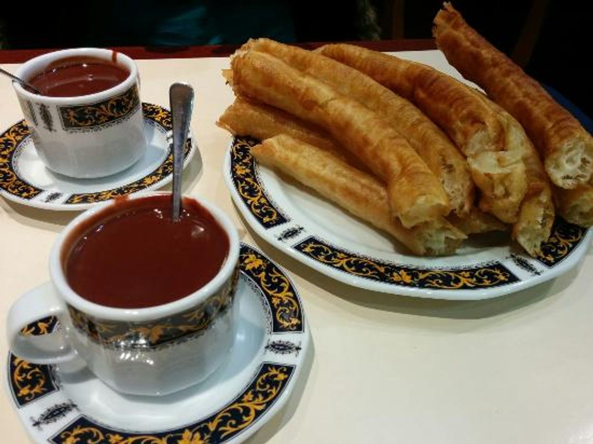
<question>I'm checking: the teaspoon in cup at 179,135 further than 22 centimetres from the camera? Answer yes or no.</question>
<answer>Yes</answer>
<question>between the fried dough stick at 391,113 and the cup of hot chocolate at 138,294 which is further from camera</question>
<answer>The fried dough stick</answer>
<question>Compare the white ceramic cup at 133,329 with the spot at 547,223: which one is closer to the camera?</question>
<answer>The white ceramic cup at 133,329</answer>
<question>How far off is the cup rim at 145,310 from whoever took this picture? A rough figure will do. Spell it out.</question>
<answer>Thirty-seven centimetres</answer>
